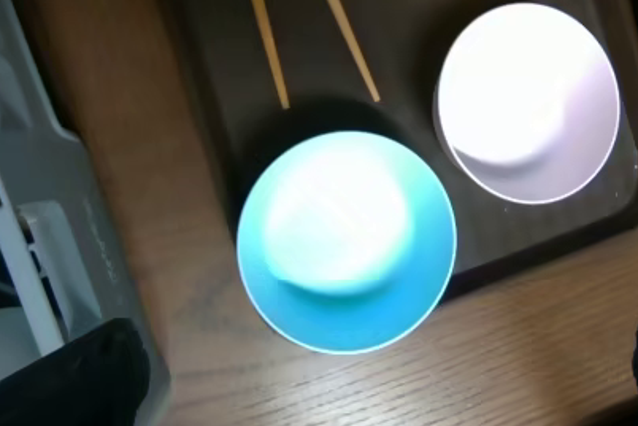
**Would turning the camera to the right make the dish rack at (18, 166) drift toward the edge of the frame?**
Yes.

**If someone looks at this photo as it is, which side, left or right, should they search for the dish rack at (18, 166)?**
Left.

